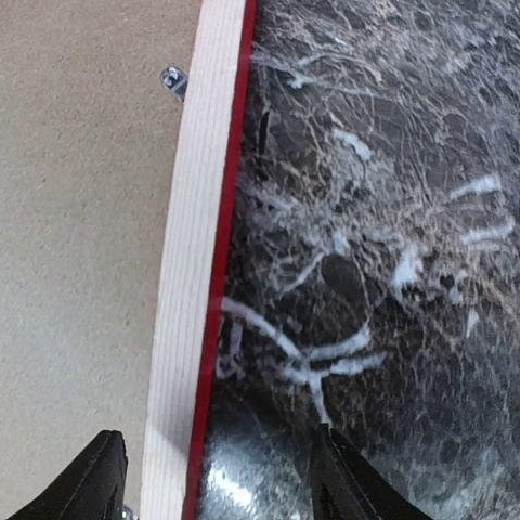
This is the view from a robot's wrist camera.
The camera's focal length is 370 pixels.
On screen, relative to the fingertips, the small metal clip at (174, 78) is higher.
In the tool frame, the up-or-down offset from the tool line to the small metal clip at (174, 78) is 9.4 cm up.
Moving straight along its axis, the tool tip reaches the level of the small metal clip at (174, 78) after 8.2 cm.
